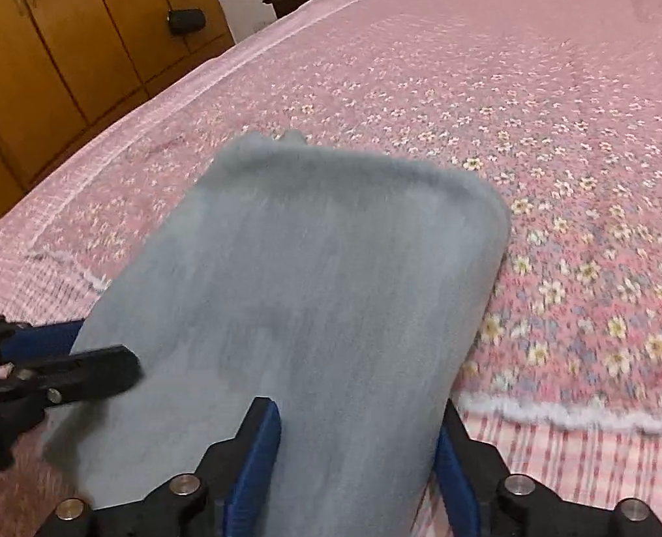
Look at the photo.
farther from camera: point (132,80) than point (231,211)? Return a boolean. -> true
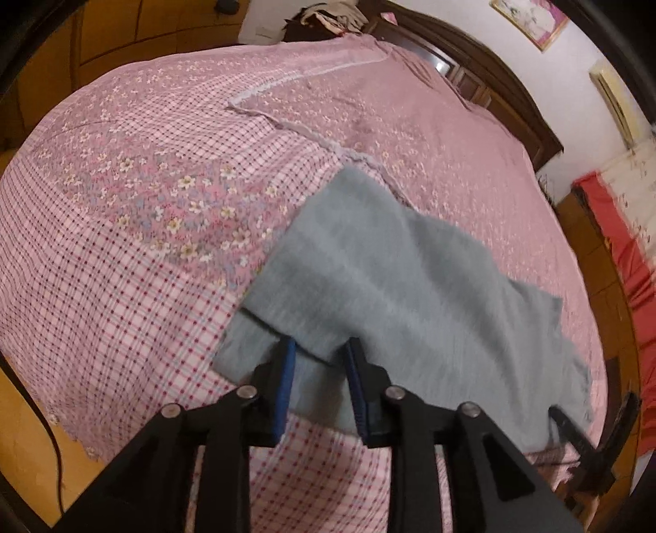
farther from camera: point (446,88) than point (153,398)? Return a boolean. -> true
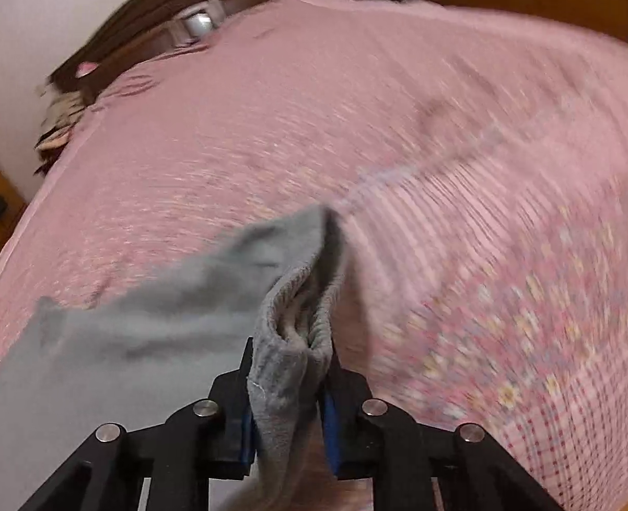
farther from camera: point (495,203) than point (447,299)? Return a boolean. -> true
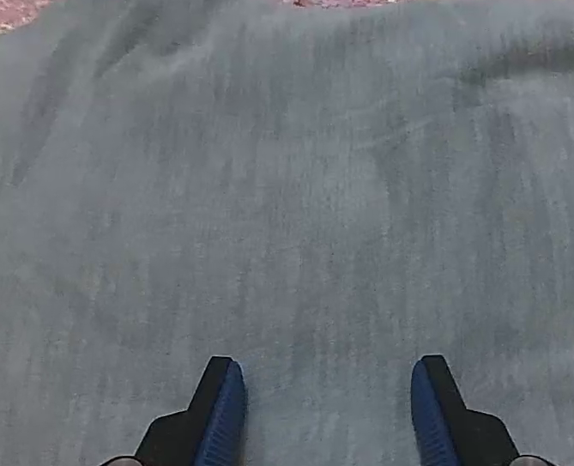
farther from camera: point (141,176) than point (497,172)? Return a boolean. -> true
